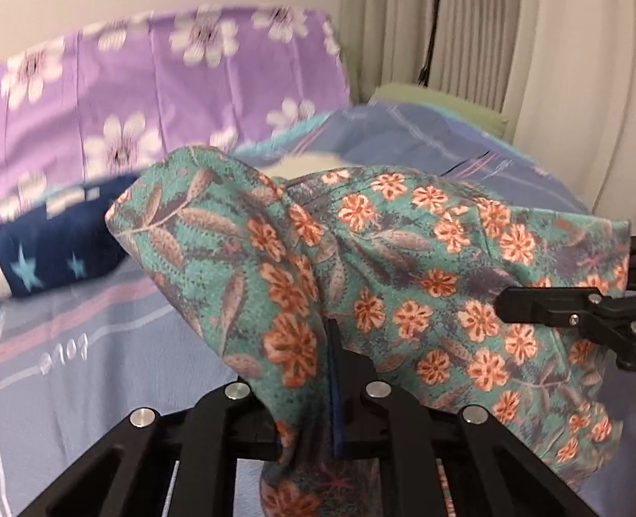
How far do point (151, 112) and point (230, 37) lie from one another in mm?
396

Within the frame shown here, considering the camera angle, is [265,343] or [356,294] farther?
[356,294]

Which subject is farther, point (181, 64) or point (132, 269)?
point (181, 64)

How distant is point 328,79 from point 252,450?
1.27 metres

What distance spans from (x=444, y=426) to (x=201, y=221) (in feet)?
0.29

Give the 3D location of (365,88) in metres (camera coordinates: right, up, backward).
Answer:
(0.232, 0.808, -1.342)

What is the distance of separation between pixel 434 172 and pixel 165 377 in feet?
2.01

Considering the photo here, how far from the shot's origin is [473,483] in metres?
0.05

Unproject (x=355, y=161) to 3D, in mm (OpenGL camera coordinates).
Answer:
(83, 212, -668)

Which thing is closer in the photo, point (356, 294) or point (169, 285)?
point (169, 285)

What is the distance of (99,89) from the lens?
66.9 cm

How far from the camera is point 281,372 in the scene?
78 mm

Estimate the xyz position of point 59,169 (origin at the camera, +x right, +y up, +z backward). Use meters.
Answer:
(-0.726, 0.247, -0.638)

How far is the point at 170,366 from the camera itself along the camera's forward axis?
0.23 m

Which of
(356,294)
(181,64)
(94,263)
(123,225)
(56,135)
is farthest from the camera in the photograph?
(181,64)

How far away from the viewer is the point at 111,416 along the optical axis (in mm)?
183

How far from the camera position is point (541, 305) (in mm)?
109

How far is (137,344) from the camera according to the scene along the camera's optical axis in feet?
0.78

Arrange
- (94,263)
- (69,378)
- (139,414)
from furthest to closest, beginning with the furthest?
1. (94,263)
2. (69,378)
3. (139,414)

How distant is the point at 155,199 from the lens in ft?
0.30

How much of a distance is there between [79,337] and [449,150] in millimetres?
791

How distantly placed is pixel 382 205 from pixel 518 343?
0.09 m

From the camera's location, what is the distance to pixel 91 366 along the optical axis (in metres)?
0.21
